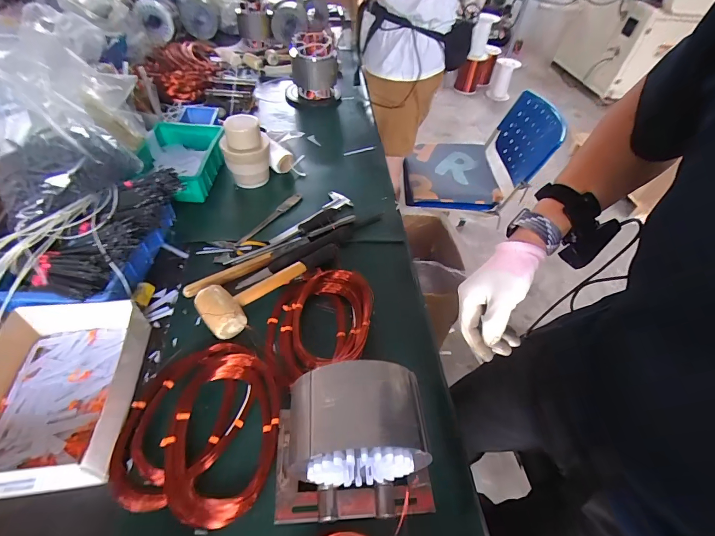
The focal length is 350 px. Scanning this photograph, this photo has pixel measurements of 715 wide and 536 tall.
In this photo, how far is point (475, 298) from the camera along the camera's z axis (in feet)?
1.38

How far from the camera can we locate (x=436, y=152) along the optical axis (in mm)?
1731

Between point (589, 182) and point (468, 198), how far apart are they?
3.854ft

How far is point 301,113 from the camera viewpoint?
1.27 m

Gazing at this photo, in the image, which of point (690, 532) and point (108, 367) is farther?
point (108, 367)

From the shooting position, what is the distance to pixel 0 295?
0.55 metres

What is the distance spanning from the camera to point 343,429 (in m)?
0.33

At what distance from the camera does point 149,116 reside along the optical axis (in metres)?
1.05

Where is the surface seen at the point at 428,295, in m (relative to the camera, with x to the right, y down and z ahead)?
(0.232, 0.089, 1.152)

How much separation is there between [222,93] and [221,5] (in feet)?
4.22

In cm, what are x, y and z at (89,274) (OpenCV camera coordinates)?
(-42.7, 1.0, 56.1)

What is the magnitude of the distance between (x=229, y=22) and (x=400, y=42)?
143.2cm

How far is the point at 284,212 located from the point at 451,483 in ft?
2.12

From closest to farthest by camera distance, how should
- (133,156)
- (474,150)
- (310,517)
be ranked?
(310,517)
(133,156)
(474,150)

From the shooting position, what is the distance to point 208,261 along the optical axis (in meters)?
0.74

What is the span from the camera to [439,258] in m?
1.35

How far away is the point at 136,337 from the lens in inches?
23.68

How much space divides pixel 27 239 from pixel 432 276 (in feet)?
3.26

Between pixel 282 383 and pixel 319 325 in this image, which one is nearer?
pixel 282 383

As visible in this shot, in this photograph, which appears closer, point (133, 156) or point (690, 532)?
point (690, 532)

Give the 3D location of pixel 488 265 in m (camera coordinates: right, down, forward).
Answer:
(0.160, -0.003, 0.432)

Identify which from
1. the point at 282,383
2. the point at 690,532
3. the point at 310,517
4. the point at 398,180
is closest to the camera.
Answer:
the point at 690,532

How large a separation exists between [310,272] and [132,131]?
62.9 centimetres
